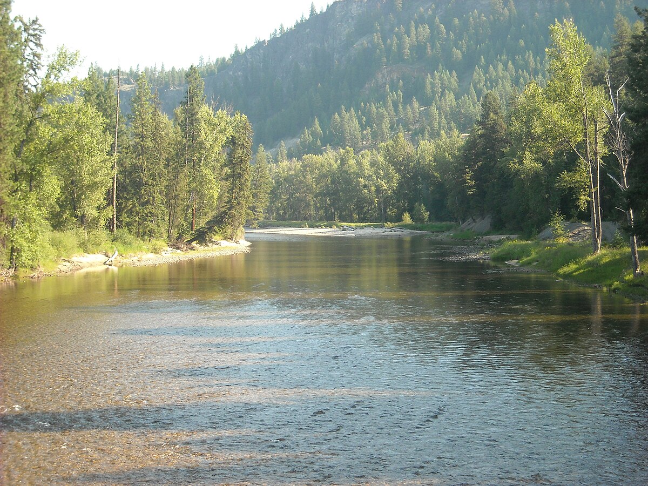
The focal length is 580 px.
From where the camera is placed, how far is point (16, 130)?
35.6 m

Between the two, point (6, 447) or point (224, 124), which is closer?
point (6, 447)

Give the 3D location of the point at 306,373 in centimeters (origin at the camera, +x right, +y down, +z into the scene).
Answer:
(-45, 350, 1549)

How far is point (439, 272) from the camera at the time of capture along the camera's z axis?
4322 cm

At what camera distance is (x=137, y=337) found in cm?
2042

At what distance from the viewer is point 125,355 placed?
17672 millimetres

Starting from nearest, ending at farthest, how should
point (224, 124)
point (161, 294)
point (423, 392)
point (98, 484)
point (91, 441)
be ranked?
point (98, 484) < point (91, 441) < point (423, 392) < point (161, 294) < point (224, 124)

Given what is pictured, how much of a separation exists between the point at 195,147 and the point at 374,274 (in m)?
40.1

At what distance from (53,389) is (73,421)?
105 inches

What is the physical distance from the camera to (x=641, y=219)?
24.3m

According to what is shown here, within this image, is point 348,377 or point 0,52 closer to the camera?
point 348,377

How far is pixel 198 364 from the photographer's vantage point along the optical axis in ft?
54.3

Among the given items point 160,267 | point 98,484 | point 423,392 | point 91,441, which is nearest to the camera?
point 98,484

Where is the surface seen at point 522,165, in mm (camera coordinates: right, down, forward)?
(22172, -8634, 64562)

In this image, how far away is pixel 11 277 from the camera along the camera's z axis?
3694cm

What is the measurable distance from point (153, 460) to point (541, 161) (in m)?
60.3

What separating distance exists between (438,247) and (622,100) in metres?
26.5

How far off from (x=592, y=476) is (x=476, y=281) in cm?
2850

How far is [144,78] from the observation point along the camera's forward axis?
6844 cm

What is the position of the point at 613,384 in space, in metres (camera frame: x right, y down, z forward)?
(7.06, 3.46, 14.12)

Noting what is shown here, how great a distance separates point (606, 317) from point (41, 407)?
2035cm

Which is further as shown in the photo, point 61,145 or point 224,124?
point 224,124

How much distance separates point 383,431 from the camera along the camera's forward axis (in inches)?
437
